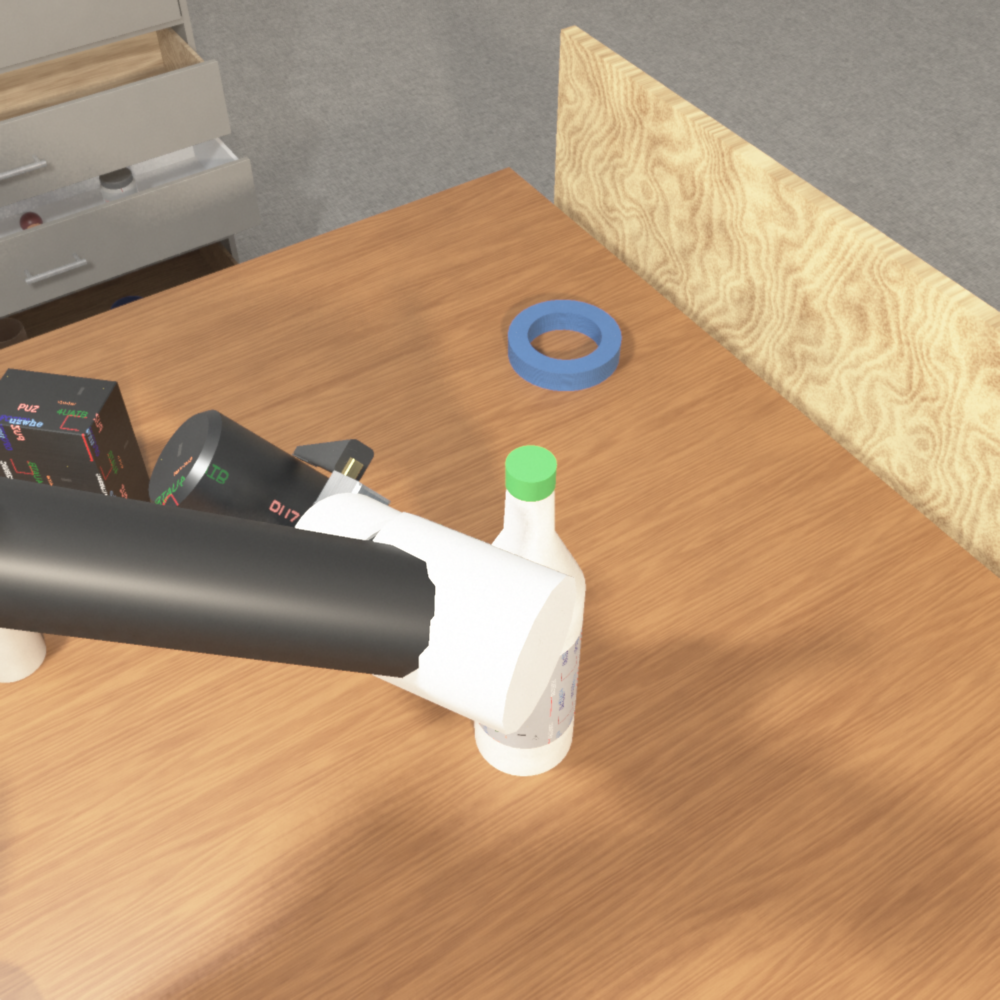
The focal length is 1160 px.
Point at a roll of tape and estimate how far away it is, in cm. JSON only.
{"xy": [558, 369], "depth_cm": 114.7}
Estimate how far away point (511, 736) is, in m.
0.835
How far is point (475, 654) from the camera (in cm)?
53.8
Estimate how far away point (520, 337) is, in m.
1.180
